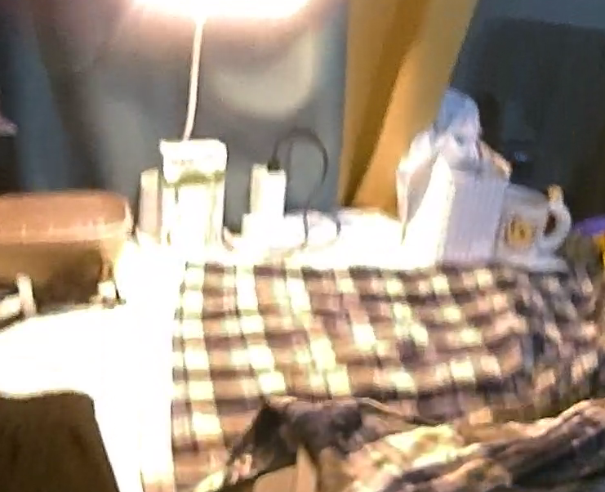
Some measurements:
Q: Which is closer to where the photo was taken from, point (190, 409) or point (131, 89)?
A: Point (190, 409)
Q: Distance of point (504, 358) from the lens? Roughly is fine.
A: 0.39 metres
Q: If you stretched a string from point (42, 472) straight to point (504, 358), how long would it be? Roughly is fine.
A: 0.35 metres
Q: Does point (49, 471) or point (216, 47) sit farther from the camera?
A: Point (216, 47)
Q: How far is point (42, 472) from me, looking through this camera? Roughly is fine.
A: 0.22 metres
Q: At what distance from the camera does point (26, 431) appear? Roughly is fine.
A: 0.23 metres
